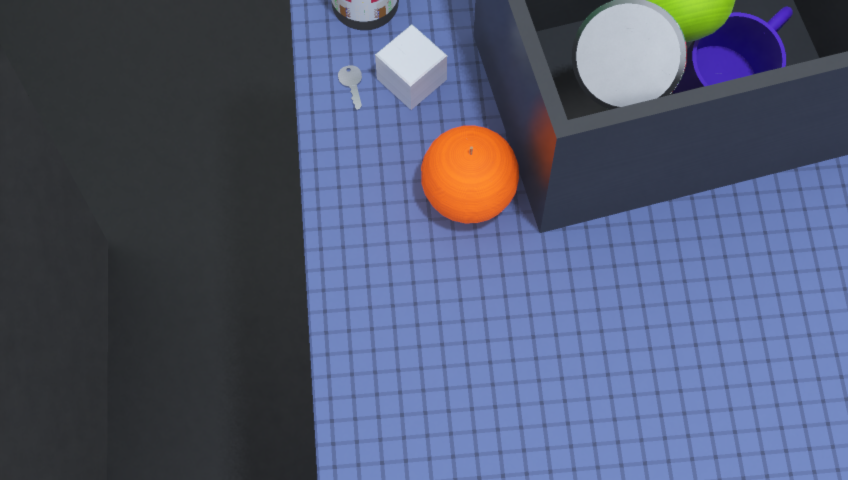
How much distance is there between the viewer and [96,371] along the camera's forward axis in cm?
179.1

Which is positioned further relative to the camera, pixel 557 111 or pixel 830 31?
pixel 830 31

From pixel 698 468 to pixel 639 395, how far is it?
0.073 metres

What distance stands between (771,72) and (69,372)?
3.187 ft

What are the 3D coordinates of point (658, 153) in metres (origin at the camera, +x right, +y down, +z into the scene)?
(0.182, -0.067, 1.063)

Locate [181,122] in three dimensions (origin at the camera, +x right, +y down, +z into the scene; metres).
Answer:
(-0.357, -0.173, 2.014)

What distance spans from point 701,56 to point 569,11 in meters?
0.123

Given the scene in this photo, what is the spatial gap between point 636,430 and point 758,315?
0.143 metres

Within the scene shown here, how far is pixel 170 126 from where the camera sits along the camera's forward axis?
2012 mm

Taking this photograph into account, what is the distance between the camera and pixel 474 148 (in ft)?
3.591

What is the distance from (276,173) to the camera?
6.496 feet

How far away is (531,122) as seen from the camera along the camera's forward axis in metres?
1.065

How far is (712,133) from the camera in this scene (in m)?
1.056

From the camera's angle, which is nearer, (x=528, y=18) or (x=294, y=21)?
(x=528, y=18)

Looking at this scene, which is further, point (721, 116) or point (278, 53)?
point (278, 53)

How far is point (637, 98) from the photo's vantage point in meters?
1.024

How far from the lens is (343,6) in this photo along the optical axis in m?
1.200

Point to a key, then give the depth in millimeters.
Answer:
(351,82), 1201 millimeters
